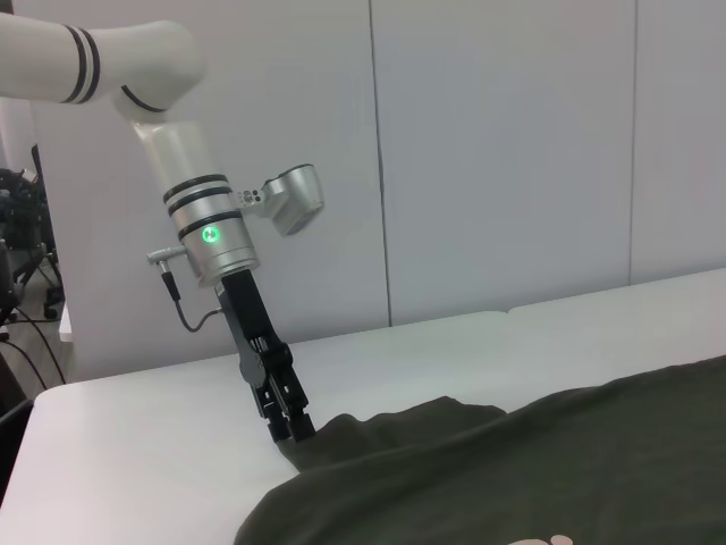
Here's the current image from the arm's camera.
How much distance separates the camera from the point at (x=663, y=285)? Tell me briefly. The depth of the point at (x=663, y=285) is 1.036 m.
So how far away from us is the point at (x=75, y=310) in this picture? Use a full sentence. From the lens, the point at (x=75, y=310) is about 0.835 m away.
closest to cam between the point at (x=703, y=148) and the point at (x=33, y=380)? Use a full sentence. Between the point at (x=703, y=148) and the point at (x=33, y=380), the one that comes first in depth is the point at (x=703, y=148).
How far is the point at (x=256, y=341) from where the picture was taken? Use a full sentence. From the lens, the point at (x=256, y=341) is about 0.553 m away.
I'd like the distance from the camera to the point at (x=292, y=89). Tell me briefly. The depth of the point at (x=292, y=89) is 0.834 m.
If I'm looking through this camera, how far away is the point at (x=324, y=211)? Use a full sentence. The estimated depth of the point at (x=324, y=211) from the camera is 0.891 m.
